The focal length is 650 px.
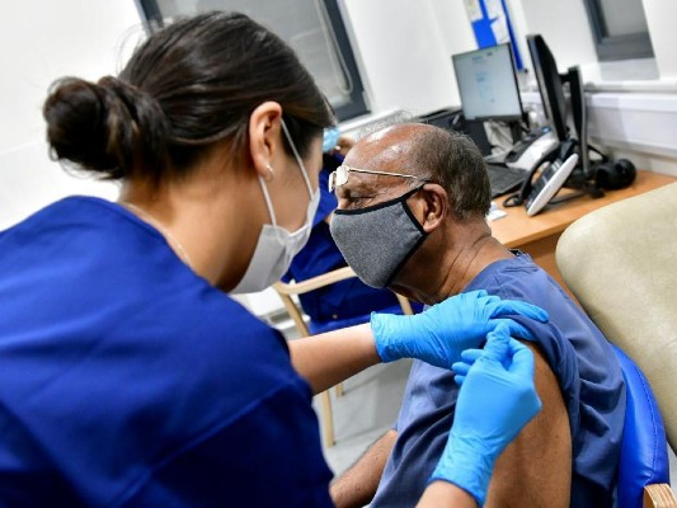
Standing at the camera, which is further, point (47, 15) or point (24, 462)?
point (47, 15)

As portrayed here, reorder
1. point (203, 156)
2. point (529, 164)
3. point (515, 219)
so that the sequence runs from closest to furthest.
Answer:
1. point (203, 156)
2. point (515, 219)
3. point (529, 164)

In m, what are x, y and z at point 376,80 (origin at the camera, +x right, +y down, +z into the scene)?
(0.22, -1.01, 3.78)

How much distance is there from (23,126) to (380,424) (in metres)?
2.42

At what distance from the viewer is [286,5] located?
3.87m

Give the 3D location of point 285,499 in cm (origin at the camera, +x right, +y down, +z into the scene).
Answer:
(-6, 25, 68)

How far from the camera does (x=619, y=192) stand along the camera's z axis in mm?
2228

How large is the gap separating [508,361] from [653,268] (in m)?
0.58

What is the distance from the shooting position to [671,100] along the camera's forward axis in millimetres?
1946

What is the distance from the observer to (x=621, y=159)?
7.67 feet

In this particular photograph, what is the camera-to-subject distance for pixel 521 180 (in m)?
2.53

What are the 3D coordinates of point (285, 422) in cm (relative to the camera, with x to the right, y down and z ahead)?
(-6, 18, 68)

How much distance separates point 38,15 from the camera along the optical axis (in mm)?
3358

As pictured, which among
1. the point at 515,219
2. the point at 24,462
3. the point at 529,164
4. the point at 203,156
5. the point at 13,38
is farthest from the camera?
the point at 13,38

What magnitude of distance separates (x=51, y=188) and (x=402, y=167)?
2822mm

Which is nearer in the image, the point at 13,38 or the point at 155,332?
the point at 155,332

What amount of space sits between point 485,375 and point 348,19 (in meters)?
3.18

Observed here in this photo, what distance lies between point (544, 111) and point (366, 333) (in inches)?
66.7

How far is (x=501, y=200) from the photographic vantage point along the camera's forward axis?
8.23 ft

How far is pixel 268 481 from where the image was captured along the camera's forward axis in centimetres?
67

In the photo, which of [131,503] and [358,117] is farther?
[358,117]

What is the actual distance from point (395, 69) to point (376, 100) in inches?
8.3

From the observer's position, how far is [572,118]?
2502mm
